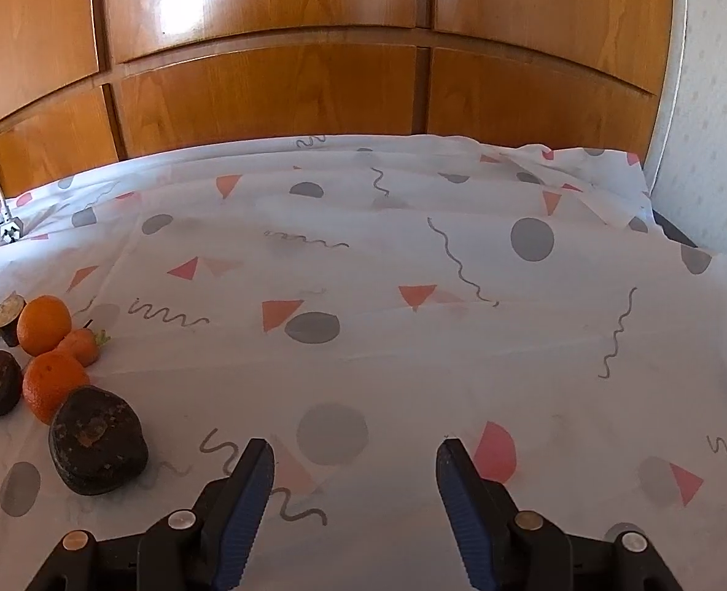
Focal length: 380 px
The estimated depth of the point at (407, 467) from the camera is 0.138m.
From the look of it, the point at (175, 113) is 0.384m from the camera.
Between the point at (387, 550) and the point at (444, 227), the one lying at greater depth is the point at (444, 227).
Going straight from the point at (97, 309) to the point at (175, 113) covers 0.291m.
The point at (305, 125) sits 0.419m from the camera.
The picture puts the point at (230, 330) at a depth of 0.202m.
The distance from the point at (387, 550) to the point at (305, 125) is 0.434m.
